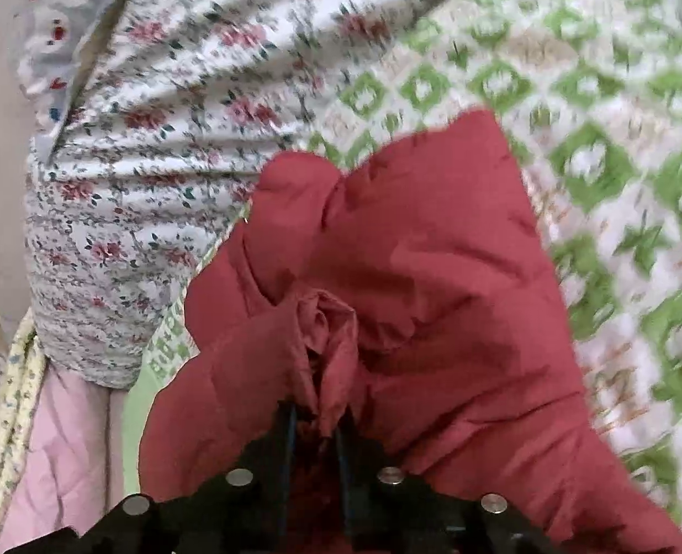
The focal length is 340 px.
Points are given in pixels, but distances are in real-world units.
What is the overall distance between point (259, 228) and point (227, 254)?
0.269ft

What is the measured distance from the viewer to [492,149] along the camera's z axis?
0.423 feet

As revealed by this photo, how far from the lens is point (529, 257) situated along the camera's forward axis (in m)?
0.106

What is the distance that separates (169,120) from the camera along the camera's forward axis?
306mm

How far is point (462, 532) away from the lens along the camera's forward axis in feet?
0.201

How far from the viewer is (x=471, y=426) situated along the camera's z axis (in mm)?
101

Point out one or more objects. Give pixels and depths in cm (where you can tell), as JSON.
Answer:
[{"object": "green patterned sheet", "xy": [635, 176]}, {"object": "red jacket", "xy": [414, 253], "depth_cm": 11.9}, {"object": "pink blanket", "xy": [56, 441], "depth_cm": 51.0}]

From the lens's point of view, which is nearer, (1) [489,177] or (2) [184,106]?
(1) [489,177]

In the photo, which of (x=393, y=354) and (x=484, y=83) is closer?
(x=393, y=354)

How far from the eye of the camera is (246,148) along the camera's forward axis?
0.345 m

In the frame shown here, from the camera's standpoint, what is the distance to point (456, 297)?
4.25 inches

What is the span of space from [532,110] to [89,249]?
0.521 meters

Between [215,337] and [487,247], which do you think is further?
[215,337]

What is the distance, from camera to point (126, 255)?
411 mm

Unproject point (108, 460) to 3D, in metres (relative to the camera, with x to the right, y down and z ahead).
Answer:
(-0.604, 0.464, 0.636)

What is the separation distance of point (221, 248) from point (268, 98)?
0.166 metres

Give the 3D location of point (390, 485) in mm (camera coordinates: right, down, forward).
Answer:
(13, 50, 71)

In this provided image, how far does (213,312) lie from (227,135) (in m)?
0.193
